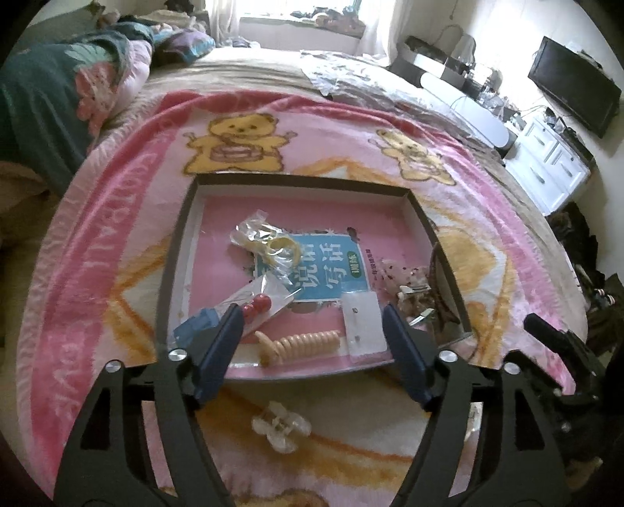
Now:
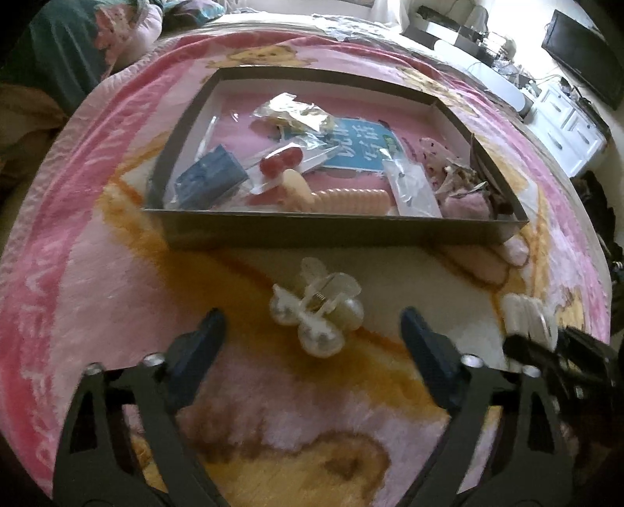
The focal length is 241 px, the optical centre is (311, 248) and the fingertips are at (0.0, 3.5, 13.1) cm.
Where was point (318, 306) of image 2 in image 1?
[281, 429]
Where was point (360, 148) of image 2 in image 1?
[324, 275]
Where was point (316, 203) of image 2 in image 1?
[279, 352]
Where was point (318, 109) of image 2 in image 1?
[287, 237]
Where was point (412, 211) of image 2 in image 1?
[360, 350]
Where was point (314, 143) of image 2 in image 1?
[282, 280]
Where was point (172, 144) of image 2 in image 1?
[165, 285]
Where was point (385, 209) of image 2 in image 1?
[336, 347]
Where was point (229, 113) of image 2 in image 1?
[208, 229]
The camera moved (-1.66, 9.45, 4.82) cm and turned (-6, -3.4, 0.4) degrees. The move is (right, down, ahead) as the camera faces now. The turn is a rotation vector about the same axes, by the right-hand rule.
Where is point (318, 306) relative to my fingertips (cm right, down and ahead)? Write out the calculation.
Match in image 1: (281, 429)
Lens distortion: too large to triangulate
Estimated depth ≈ 10.7 cm
Right of the camera = (x - centre x) · depth / focal length = (318 - 311) · 10.7 / 241 = 0.3 cm
Down from the camera = (y - centre y) · depth / focal length = (306 - 248) · 10.7 / 241 = 2.6 cm
From the fingertips = (right, down, depth) - fingertips = (0.3, 2.6, 10.7) - (0.0, 3.5, 13.1) = (0.3, -0.9, -2.4) cm
If I closed now, would that point be between the fingertips? maybe
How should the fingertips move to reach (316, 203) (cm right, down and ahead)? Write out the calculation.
Match in image 1: (279, 352)
Lens distortion: too large to triangulate
Estimated depth ≈ 14.7 cm
Right of the camera = (x - centre x) · depth / focal length = (316 - 311) · 14.7 / 241 = 0.3 cm
Down from the camera = (y - centre y) · depth / focal length = (203 - 248) · 14.7 / 241 = -2.7 cm
From the fingertips = (right, down, depth) - fingertips = (0.3, -2.7, 14.7) - (0.0, 3.5, 13.1) = (0.3, -6.2, 1.6) cm
If I closed now, would that point be between the fingertips? no
